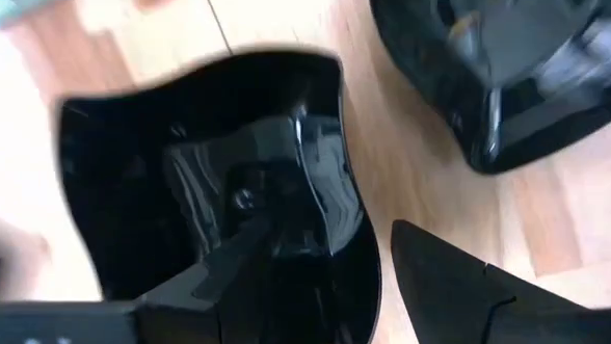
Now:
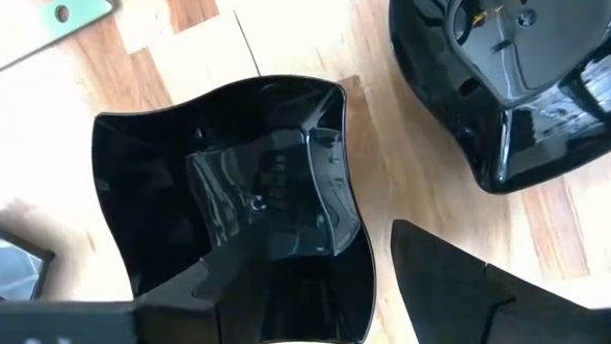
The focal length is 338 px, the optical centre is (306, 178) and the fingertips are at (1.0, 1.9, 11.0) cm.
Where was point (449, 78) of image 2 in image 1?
[435, 54]
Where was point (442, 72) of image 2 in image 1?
[427, 49]
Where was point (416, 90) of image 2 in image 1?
[402, 68]
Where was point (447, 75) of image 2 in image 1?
[432, 53]
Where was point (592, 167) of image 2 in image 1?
[581, 152]
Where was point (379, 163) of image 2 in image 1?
[362, 154]
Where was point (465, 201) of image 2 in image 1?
[451, 190]
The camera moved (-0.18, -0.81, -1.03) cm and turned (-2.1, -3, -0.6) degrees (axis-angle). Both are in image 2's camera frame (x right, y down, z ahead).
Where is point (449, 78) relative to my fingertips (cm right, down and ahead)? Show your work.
Same point in image 1: (435, 54)
Lens distortion: small
Without the rotation = (435, 54) rotated by (2.1, 3, 0.6) degrees = (459, 38)
Parallax in y = 38 − 78 = -40 px
Pixels from centre = 38 − 178 = -140 px
Depth = (focal length × move down − pixels from centre × move ahead) ÷ parallax = (338 × (-0.81) − (-140) × (-1.03)) ÷ (-40) = (-273.78 − 144.2) ÷ (-40) = -417.98 ÷ (-40) = 10.4 cm
Right of the camera = (x − centre x) × depth ÷ focal length = (449 − 306) × 10.4 ÷ 338 = 4.4 cm
Down from the camera = (y − centre y) × depth ÷ focal length = (78 − 178) × 10.4 ÷ 338 = -3.1 cm
Offset = (right, down, depth) − fingertips = (4.4, -3.1, 10.4) − (1.0, 1.9, 11.0) = (3.4, -5.0, -0.6) cm
Between the fingers? no
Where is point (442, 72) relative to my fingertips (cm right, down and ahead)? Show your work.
Same point in image 1: (427, 49)
Lens distortion: small
Without the rotation = (427, 49) rotated by (2.1, 3, 0.6) degrees = (451, 33)
Parallax in y = 33 − 72 = -39 px
Pixels from centre = 33 − 178 = -145 px
Depth = (focal length × move down − pixels from centre × move ahead) ÷ parallax = (338 × (-0.81) − (-145) × (-1.03)) ÷ (-39) = (-273.78 − 149.35) ÷ (-39) = -423.13 ÷ (-39) = 10.8 cm
Right of the camera = (x − centre x) × depth ÷ focal length = (442 − 306) × 10.8 ÷ 338 = 4.3 cm
Down from the camera = (y − centre y) × depth ÷ focal length = (72 − 178) × 10.8 ÷ 338 = -3.4 cm
Offset = (right, down, depth) − fingertips = (4.3, -3.4, 10.8) − (1.0, 1.9, 11.0) = (3.3, -5.3, -0.2) cm
Between the fingers? no
